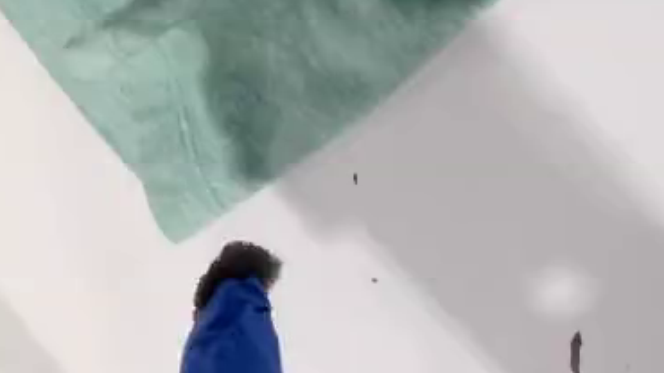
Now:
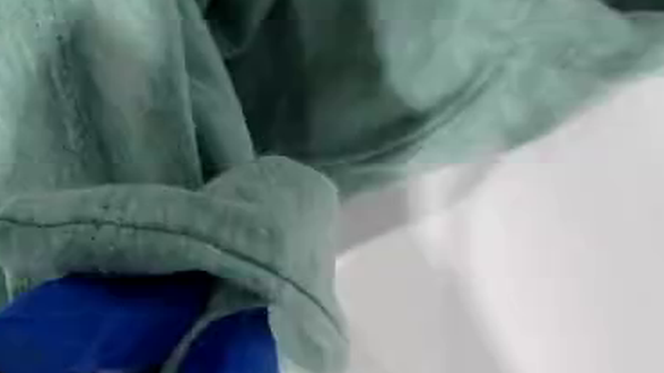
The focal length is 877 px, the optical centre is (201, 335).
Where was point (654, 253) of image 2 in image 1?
out of view
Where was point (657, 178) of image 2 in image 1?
out of view
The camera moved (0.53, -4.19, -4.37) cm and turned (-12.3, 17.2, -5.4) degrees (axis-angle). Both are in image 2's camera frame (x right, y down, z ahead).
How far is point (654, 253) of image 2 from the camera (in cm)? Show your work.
Same point in image 1: out of view, so can't triangulate
Estimated depth ≈ 19.1 cm
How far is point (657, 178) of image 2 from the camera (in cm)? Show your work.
Same point in image 1: out of view, so can't triangulate
Estimated depth ≈ 18.2 cm
